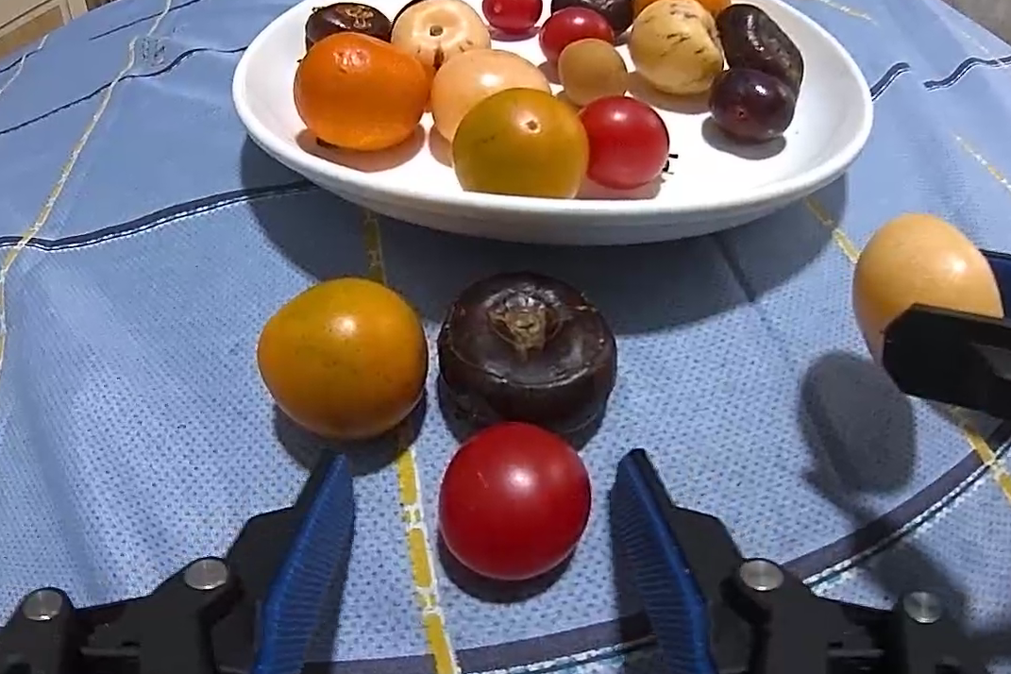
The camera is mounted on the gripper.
- What does the red tomato near (513, 500) measure across?
- Side to side, the width of the red tomato near (513, 500) is about 30 mm.
- Can you tell how far the red tomato near (513, 500) is from the camera?
- From the lens, the red tomato near (513, 500) is about 103 mm away.
